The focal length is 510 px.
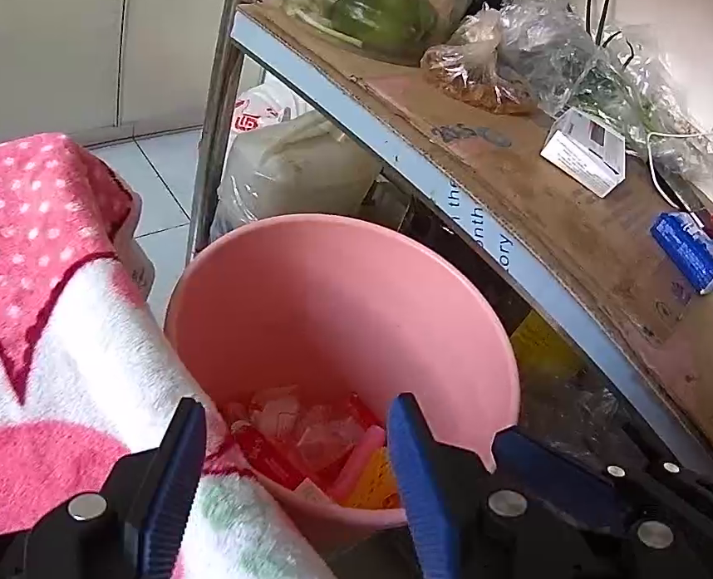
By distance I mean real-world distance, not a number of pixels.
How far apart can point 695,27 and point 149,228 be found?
980 millimetres

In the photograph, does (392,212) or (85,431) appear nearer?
(85,431)

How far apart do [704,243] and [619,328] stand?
0.479 ft

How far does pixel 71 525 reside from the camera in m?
0.07

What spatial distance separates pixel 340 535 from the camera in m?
0.25

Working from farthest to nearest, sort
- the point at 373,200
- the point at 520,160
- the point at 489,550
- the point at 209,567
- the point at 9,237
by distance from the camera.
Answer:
the point at 373,200 → the point at 520,160 → the point at 9,237 → the point at 209,567 → the point at 489,550

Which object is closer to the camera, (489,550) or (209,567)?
(489,550)

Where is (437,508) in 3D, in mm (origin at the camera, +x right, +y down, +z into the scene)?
(14, 37, 81)

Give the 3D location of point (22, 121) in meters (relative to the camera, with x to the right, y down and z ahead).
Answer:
(-0.672, -0.344, 0.842)

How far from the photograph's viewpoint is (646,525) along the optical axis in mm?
70

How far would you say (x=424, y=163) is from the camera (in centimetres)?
40.0

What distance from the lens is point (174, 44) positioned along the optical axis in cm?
96.3

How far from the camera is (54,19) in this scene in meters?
0.74

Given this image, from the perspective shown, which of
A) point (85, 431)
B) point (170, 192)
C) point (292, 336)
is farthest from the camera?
point (170, 192)

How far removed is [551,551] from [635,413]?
0.30m

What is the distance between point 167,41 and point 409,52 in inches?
28.20

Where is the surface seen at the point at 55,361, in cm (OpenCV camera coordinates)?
(-13.3, 3.3, 20.0)

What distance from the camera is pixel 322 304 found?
1.381ft

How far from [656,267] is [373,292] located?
0.23 m

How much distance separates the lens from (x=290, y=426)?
46.5 centimetres

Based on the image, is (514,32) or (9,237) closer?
(9,237)

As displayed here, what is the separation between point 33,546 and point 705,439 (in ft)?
1.14

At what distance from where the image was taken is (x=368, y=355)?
0.45 meters
